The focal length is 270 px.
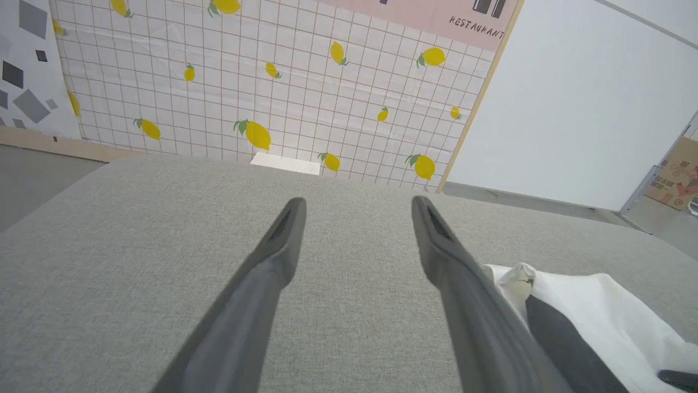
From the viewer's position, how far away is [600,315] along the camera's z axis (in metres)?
0.278

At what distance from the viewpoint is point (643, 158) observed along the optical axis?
47.67 inches

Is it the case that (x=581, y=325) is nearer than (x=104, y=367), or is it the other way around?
(x=104, y=367)

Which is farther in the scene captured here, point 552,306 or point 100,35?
point 100,35

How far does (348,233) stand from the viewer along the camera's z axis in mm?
314

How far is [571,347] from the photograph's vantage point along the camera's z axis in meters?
0.239

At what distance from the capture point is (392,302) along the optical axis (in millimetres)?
242

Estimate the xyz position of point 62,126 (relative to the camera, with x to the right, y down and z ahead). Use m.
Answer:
(-0.949, -0.200, 0.845)

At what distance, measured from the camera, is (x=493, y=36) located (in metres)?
0.778

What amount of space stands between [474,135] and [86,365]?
1231 millimetres

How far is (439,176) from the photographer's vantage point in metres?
1.004

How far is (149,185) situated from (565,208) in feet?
5.650

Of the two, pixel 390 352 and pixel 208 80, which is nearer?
pixel 390 352

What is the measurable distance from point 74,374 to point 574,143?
5.163ft

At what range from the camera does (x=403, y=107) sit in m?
0.868

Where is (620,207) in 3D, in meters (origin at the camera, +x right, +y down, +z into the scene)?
(1.441, 0.109, 1.356)

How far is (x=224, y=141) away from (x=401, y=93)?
60.4 centimetres
